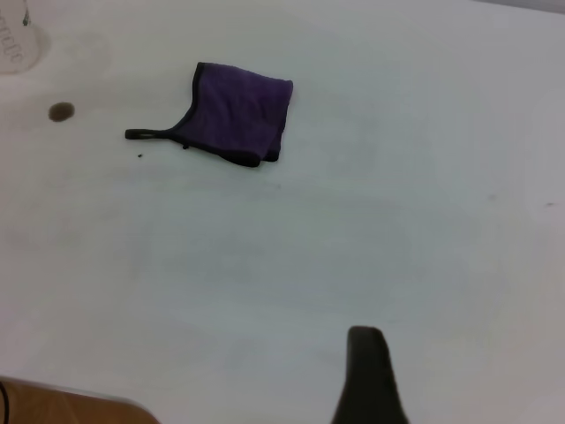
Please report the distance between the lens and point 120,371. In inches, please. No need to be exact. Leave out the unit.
18
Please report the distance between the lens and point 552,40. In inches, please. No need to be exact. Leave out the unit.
27
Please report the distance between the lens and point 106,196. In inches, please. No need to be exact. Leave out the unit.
21
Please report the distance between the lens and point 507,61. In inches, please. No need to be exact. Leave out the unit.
26
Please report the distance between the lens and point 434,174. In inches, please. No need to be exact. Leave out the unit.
22
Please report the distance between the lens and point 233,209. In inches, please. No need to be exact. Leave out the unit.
21
